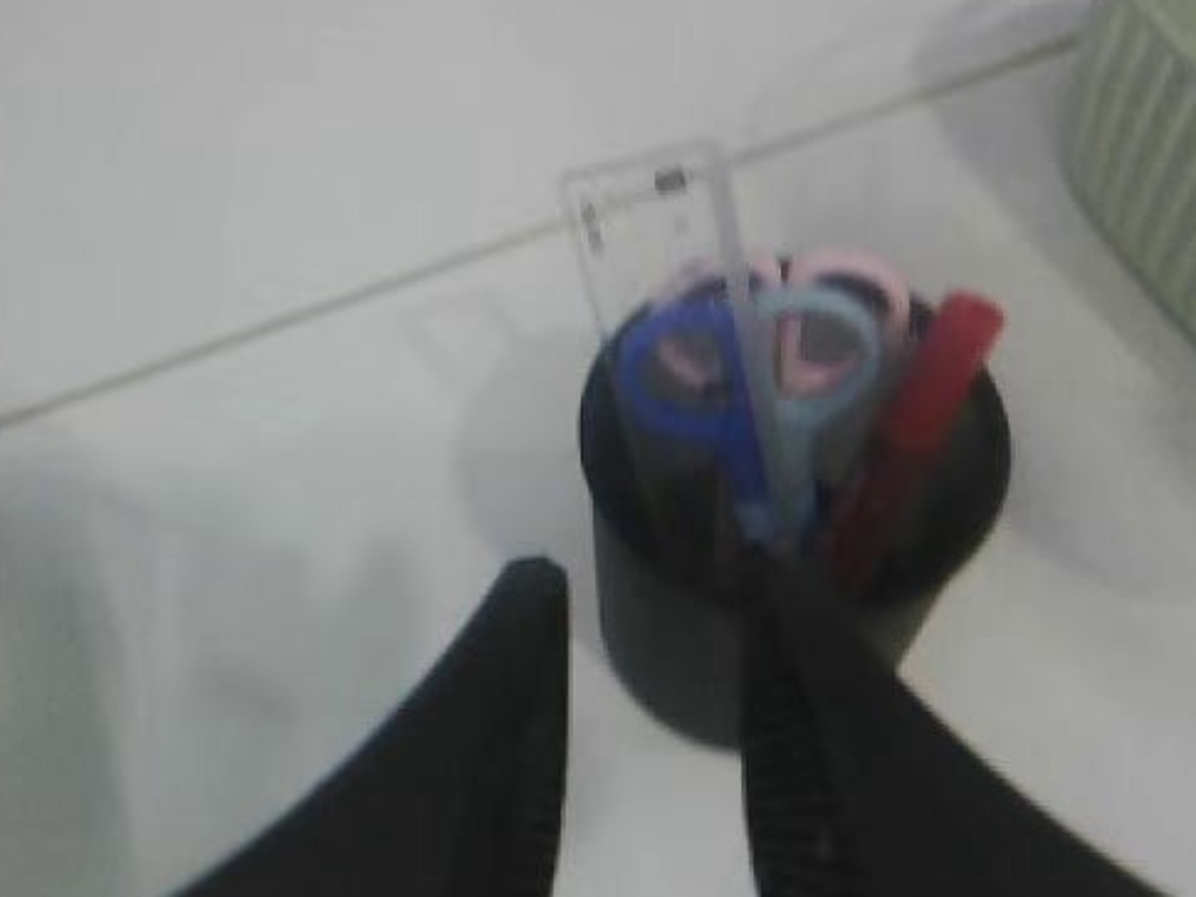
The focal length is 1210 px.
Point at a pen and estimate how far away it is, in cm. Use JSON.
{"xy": [873, 515], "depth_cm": 23.5}
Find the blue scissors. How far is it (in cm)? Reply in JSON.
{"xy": [720, 428], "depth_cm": 24.0}
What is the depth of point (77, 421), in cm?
34.7
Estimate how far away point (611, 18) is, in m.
0.45
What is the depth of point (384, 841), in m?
0.07
